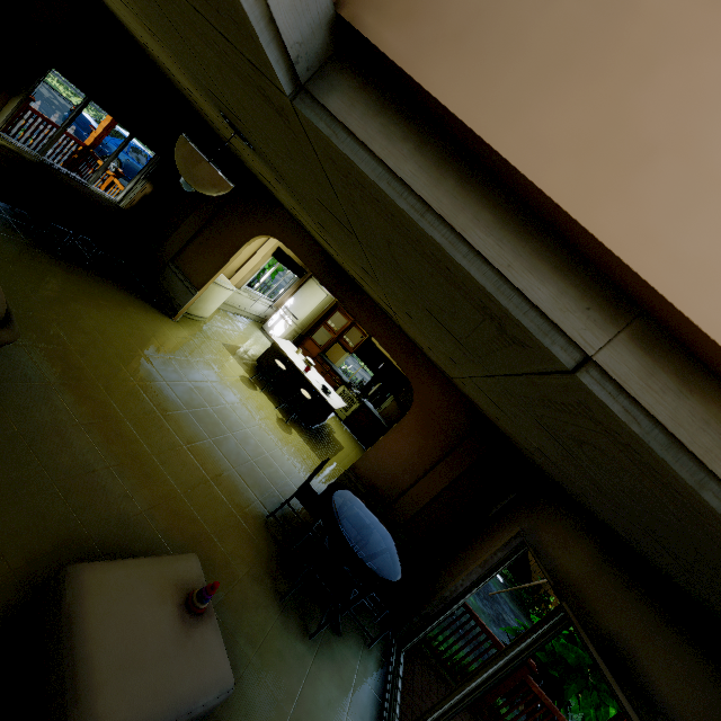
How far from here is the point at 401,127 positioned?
910mm

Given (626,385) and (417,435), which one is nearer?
(626,385)

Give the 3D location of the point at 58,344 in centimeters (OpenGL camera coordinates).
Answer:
(-319, 17, -381)

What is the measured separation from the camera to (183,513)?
3445 millimetres

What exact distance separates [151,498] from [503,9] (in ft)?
12.8

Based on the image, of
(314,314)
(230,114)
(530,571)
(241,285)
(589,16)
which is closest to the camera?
(589,16)

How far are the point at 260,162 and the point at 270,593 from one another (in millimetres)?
4038

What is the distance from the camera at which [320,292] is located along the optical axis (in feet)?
34.1

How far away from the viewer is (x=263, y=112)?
1.38 metres

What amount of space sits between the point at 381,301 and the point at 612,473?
10.7 ft

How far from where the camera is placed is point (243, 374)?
7168mm

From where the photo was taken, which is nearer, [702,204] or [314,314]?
[702,204]

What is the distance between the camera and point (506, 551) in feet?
14.2

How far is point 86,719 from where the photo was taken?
1640 millimetres

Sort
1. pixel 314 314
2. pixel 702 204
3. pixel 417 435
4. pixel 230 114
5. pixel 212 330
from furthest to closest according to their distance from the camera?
1. pixel 314 314
2. pixel 212 330
3. pixel 417 435
4. pixel 230 114
5. pixel 702 204

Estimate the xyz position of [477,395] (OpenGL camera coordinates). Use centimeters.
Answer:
(115, -35, -355)

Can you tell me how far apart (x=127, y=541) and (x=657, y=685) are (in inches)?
141

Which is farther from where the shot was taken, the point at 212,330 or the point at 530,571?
the point at 530,571

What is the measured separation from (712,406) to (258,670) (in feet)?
11.6

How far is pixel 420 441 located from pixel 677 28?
5.21 metres

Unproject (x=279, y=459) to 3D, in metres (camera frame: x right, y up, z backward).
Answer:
(-1.28, -1.57, -5.75)

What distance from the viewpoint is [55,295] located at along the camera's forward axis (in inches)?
172

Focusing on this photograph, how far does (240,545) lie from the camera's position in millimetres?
3711
